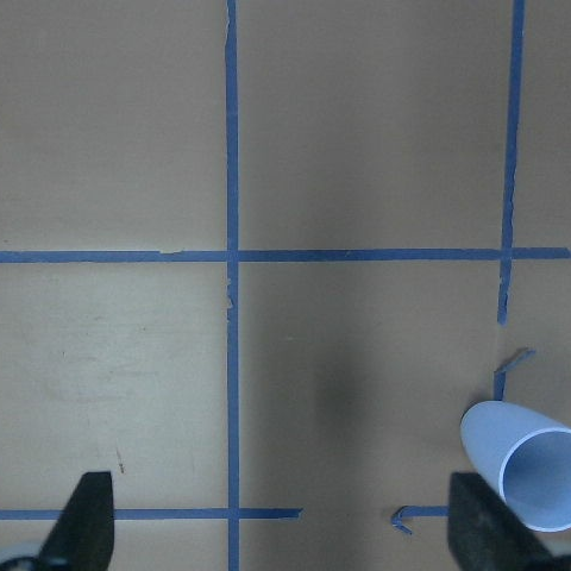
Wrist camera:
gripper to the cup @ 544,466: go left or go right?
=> Compared with the jaws, the cup @ 544,466 is off to the right.
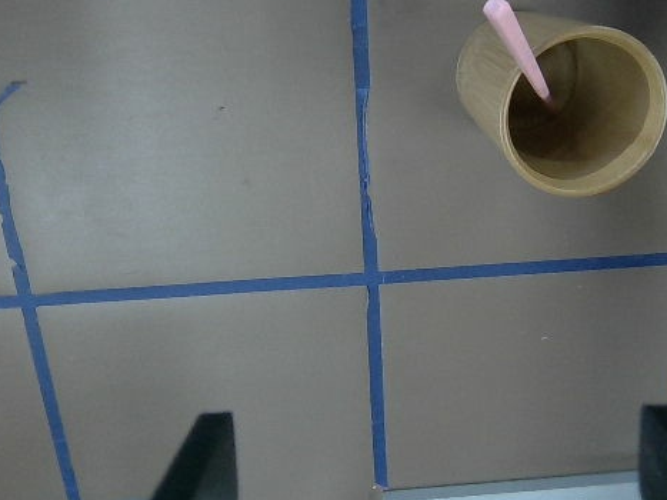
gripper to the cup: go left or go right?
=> Compared with the jaws, the cup is off to the right.
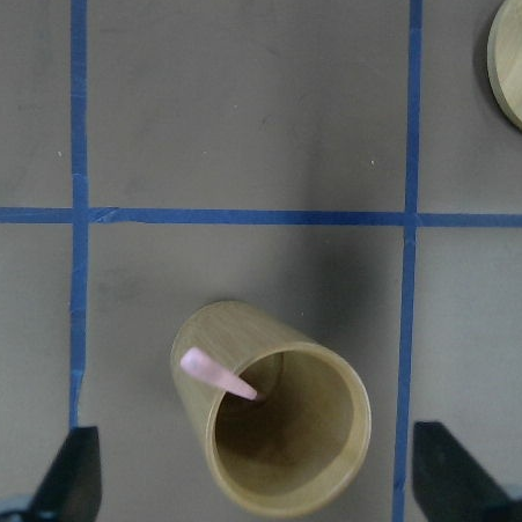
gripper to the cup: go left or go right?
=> Compared with the jaws, the cup is off to the right.
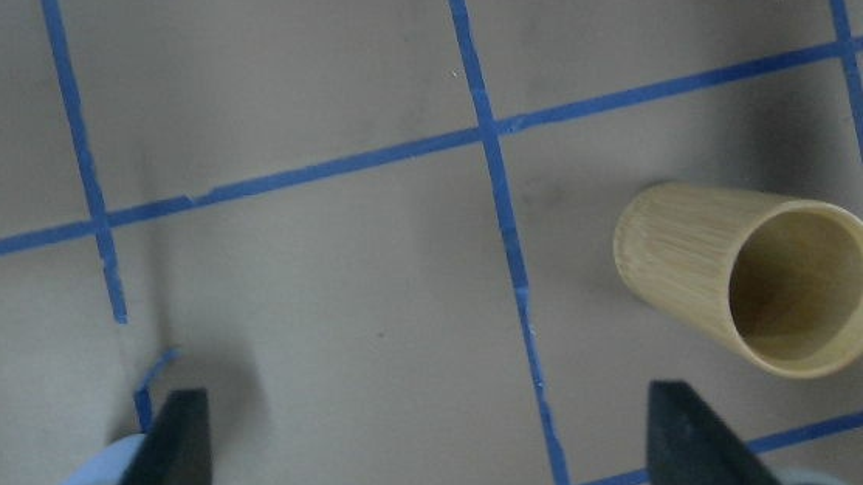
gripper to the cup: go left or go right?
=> Compared with the jaws, the cup is off to the right.
